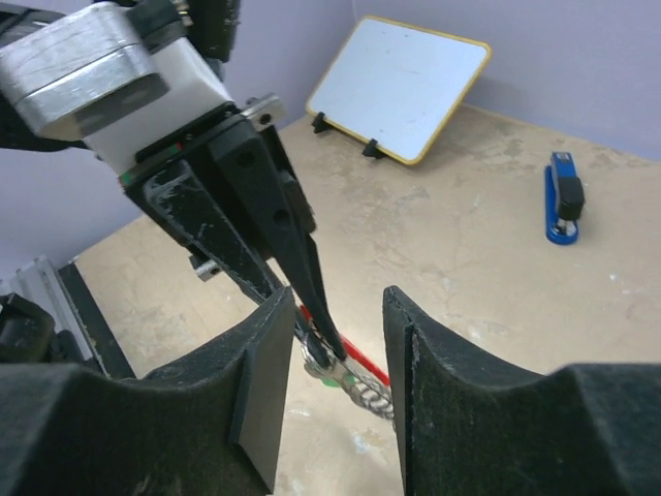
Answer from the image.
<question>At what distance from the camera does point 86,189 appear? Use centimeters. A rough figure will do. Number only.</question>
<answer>66</answer>
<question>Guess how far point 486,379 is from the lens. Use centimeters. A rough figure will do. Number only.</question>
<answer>7</answer>
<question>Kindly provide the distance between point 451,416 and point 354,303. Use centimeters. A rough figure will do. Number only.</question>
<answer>44</answer>
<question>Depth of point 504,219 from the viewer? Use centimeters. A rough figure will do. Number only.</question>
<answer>55</answer>
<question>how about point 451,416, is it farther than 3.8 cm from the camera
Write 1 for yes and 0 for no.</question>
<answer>1</answer>
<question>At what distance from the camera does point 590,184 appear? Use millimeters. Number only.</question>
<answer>562</answer>
